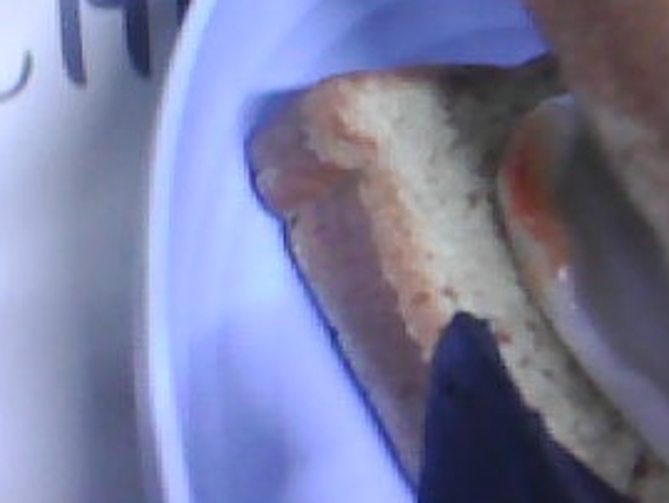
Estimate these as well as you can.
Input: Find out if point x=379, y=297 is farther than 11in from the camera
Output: no
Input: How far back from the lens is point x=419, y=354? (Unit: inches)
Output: 6.3in
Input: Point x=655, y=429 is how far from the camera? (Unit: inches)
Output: 6.3in
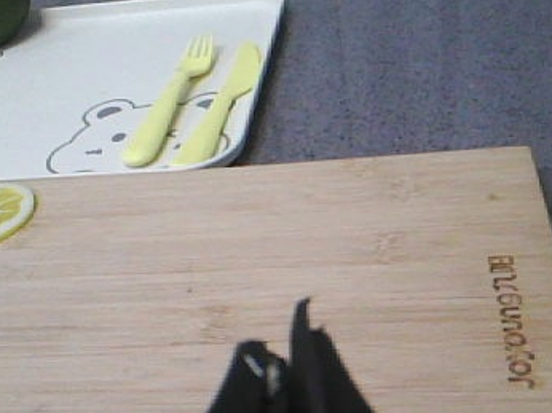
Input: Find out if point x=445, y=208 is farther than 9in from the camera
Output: yes
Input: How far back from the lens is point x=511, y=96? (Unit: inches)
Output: 18.6in
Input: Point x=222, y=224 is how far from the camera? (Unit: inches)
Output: 15.1in
